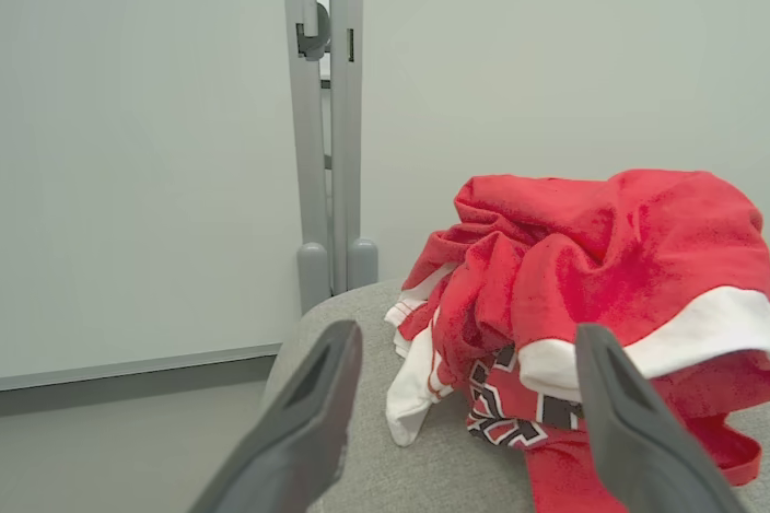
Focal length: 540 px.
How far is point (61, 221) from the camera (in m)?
0.603
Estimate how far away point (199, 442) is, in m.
0.703
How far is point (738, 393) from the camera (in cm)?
21.5
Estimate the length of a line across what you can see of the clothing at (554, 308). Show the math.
Real span ≈ 19.4 cm
Endpoints: (442, 230), (761, 451)
Apparent span = √((761 - 442)² + (451 - 230)²) = 388 px
